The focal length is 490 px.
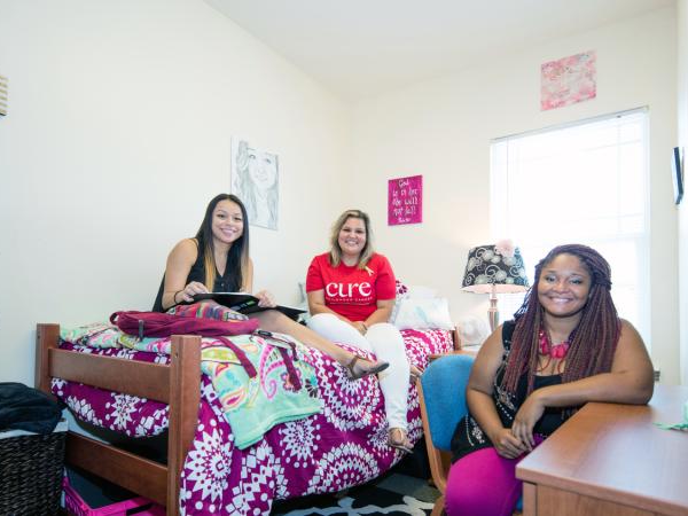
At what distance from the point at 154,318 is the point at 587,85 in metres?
2.93

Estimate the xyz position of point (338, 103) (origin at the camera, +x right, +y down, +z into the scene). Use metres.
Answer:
(-0.04, -1.27, 4.03)

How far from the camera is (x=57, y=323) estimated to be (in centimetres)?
202

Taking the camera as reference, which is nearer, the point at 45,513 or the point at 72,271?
the point at 45,513

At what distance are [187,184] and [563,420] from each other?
219 centimetres

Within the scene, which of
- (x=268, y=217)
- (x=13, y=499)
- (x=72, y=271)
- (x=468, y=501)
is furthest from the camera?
(x=268, y=217)

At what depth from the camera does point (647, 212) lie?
9.50ft

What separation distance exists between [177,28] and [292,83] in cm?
103

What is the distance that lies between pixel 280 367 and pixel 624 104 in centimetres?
270

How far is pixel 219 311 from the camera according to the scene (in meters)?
1.75

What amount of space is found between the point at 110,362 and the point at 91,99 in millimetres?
1286

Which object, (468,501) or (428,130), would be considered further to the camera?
(428,130)

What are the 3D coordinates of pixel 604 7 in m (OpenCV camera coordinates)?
(1.53, -1.47, 2.88)

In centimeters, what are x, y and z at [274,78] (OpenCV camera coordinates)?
(-48, -123, 334)

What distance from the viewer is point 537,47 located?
3.29 m

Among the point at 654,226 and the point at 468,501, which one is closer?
the point at 468,501

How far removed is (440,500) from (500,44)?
2997mm

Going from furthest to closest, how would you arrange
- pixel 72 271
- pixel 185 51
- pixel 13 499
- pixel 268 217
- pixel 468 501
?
pixel 268 217 → pixel 185 51 → pixel 72 271 → pixel 13 499 → pixel 468 501

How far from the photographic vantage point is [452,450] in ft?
4.25

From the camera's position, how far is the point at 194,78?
2736mm

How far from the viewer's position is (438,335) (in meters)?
2.90

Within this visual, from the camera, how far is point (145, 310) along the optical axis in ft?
7.94

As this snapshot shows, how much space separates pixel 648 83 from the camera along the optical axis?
291 centimetres
